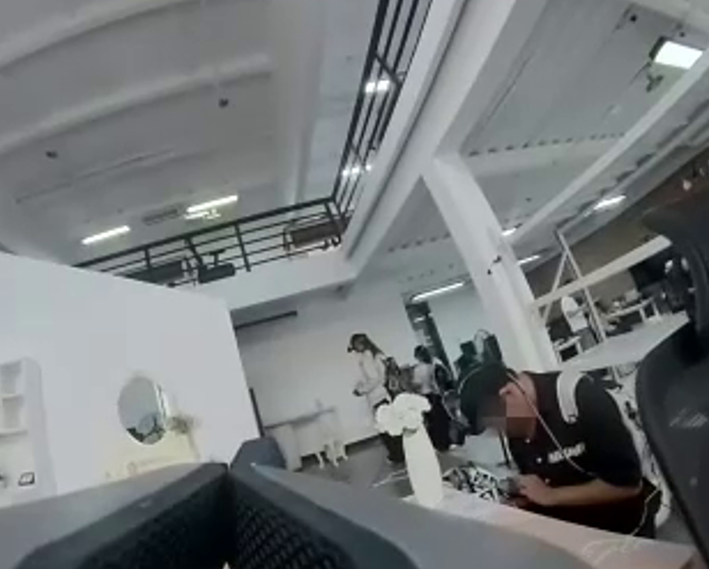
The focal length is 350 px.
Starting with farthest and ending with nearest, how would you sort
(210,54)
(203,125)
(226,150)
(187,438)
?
(226,150)
(203,125)
(210,54)
(187,438)

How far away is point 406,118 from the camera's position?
248.2cm

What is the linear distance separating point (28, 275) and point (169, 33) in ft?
12.993

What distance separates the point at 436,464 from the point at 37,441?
10.196ft

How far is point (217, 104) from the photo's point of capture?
17.352 feet

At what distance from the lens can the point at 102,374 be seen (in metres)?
2.344

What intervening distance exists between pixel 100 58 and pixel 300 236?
4.029m

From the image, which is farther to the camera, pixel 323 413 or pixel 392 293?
pixel 392 293

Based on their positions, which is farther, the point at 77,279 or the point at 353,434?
the point at 353,434

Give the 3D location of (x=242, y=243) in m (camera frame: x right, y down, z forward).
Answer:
(-1.550, -0.602, 4.731)

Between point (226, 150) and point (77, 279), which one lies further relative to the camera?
point (226, 150)

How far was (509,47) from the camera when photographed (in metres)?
1.736

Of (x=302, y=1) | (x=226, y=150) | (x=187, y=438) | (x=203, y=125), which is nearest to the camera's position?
(x=187, y=438)

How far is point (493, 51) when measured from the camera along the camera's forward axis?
1736 mm

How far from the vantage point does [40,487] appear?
5.783 feet

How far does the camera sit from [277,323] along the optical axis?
5151 mm

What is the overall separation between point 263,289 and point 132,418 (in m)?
2.405

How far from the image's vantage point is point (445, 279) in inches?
249.57

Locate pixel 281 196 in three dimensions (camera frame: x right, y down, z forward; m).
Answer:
(-1.602, -2.042, 7.838)

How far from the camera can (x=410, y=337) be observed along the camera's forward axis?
5.611 meters

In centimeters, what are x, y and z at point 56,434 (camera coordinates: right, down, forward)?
(-242.4, 132.5, 205.8)

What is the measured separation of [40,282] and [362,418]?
14.802ft

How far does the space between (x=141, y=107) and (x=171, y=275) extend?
2.977 metres
